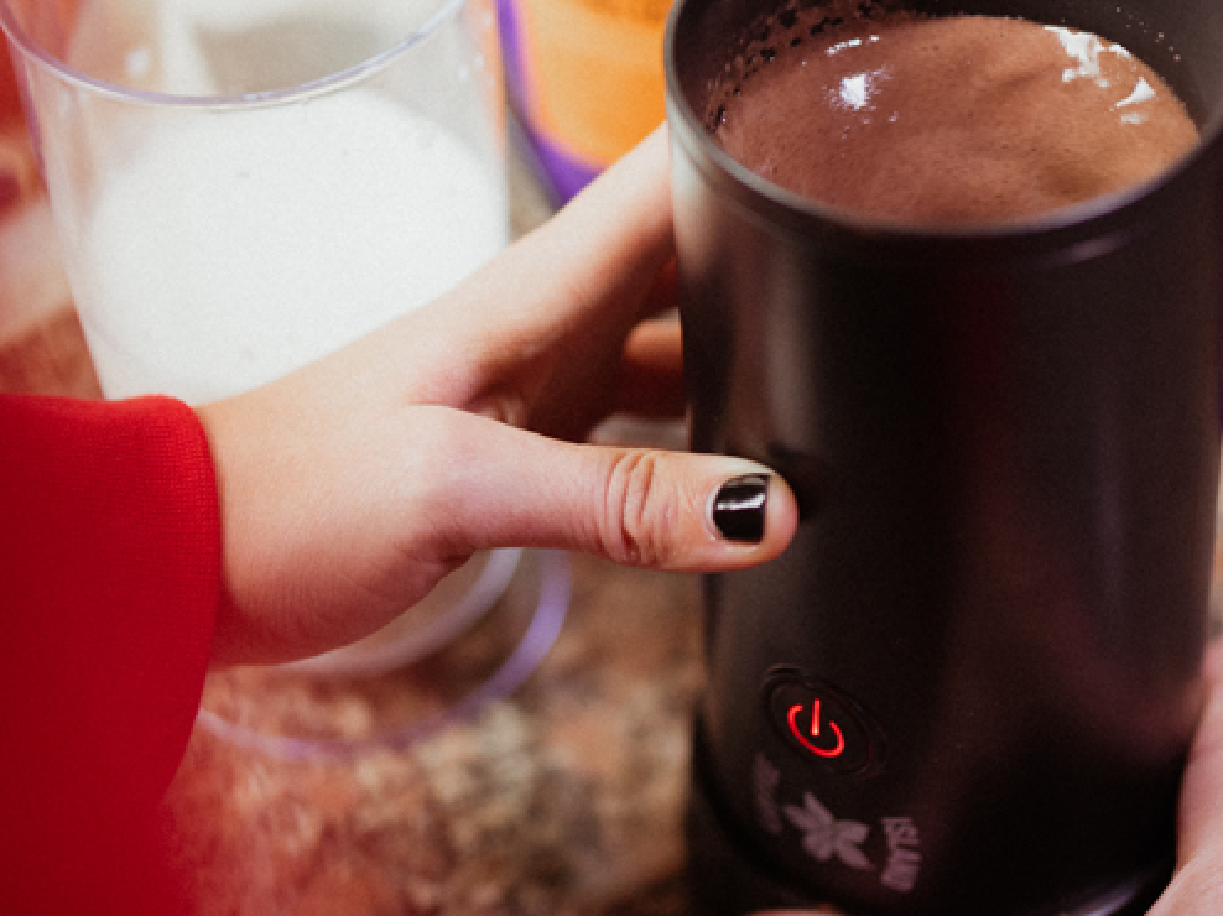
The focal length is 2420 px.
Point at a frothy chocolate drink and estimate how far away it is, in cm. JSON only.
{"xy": [949, 117], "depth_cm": 36.7}
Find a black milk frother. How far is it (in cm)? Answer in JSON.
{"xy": [961, 454], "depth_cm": 34.4}
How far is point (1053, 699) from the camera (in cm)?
38.5
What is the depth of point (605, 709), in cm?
51.4
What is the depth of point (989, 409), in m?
0.338
